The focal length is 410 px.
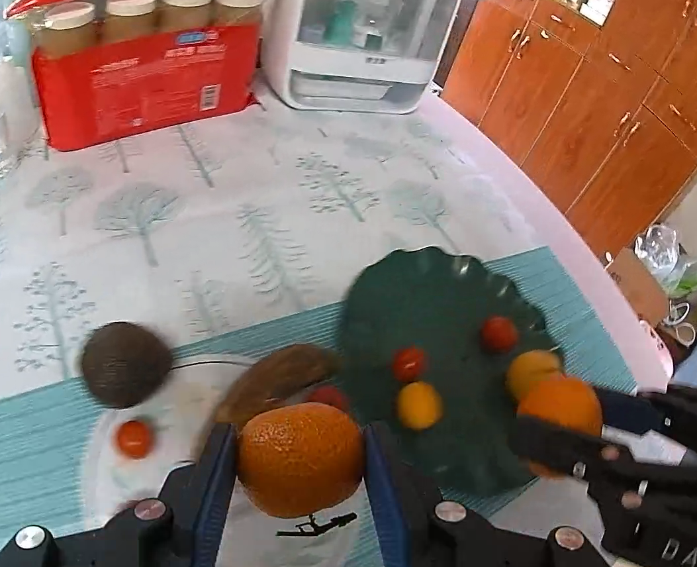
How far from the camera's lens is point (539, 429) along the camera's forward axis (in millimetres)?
138

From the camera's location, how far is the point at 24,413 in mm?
225

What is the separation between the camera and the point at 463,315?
1.279 feet

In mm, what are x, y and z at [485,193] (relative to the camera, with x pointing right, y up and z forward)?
(201, 133, 563)

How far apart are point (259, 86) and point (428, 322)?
0.471 meters

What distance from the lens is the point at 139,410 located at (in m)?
0.260

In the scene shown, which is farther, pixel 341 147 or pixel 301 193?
pixel 341 147

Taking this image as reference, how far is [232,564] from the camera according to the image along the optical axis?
8.41 inches

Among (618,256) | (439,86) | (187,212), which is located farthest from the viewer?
(439,86)

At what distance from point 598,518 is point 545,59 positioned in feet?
6.538

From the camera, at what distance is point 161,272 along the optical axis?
0.339 meters

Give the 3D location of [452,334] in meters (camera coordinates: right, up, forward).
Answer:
(0.098, -0.046, 0.373)

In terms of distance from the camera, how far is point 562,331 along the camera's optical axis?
0.438 m

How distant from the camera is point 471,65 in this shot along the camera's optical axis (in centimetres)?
198.8

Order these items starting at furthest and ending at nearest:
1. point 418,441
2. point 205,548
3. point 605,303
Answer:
point 605,303
point 418,441
point 205,548

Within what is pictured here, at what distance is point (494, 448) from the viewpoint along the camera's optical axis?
1.021 ft

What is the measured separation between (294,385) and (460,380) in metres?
0.153

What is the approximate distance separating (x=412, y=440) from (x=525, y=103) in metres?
2.029

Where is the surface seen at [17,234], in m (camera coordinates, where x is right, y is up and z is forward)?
(-0.337, 0.063, 0.318)

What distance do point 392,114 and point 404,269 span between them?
0.366 metres

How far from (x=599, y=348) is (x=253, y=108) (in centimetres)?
57.1

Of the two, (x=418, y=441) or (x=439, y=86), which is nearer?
(x=418, y=441)
